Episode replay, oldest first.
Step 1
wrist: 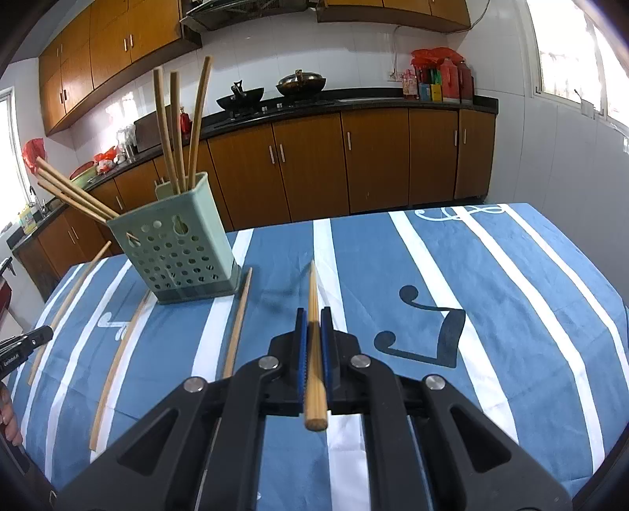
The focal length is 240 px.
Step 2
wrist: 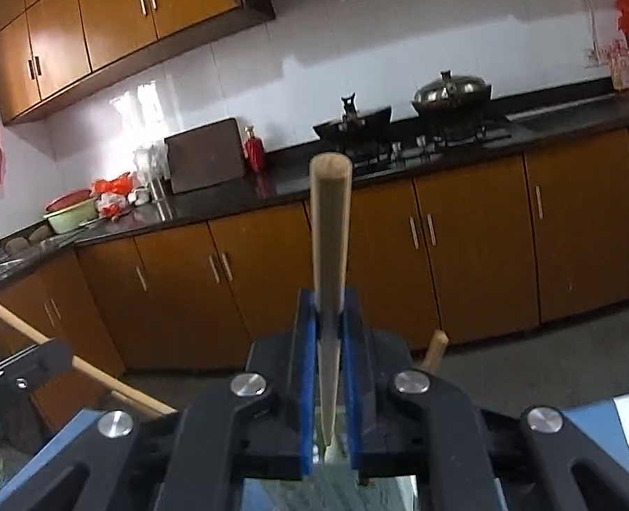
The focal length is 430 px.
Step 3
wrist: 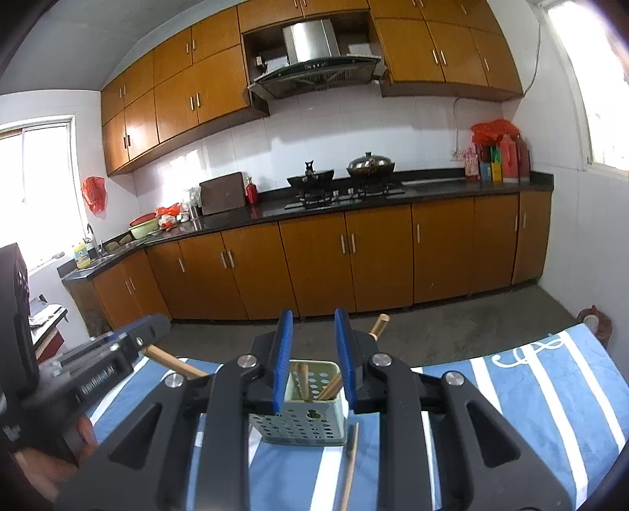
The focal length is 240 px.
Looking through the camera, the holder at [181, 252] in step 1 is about 0.245 m away.
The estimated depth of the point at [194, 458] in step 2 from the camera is 0.063 m.
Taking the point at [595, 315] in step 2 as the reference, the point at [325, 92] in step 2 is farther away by 0.399 m.
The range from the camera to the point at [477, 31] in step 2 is 1.602 m.
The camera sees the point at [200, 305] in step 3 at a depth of 1.683 m.
